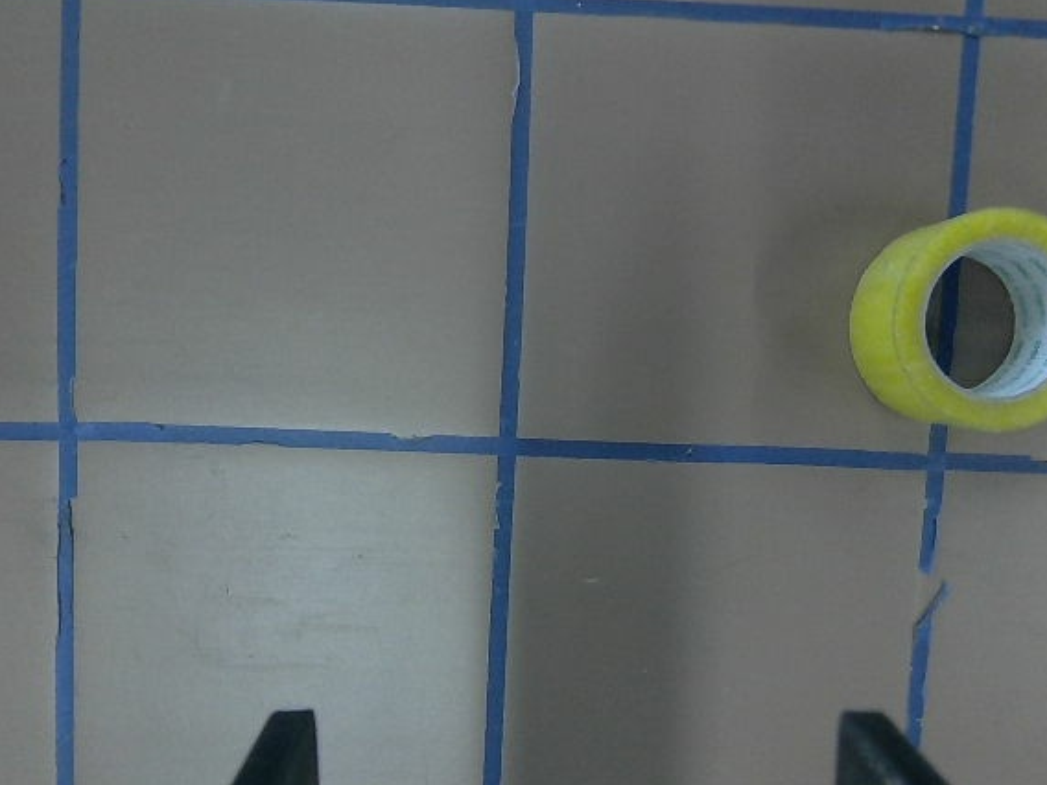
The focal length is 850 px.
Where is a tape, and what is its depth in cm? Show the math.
Pixel: (885, 319)
Edges: (969, 212), (969, 428)
Size in pixels = 428 - 212 = 216 px
True size ≈ 10.7 cm
Distance = focal length * true size / size in pixels = 850 * 10.7 / 216 = 42.1 cm
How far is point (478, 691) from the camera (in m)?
0.48
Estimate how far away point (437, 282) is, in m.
0.47
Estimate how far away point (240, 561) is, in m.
0.48
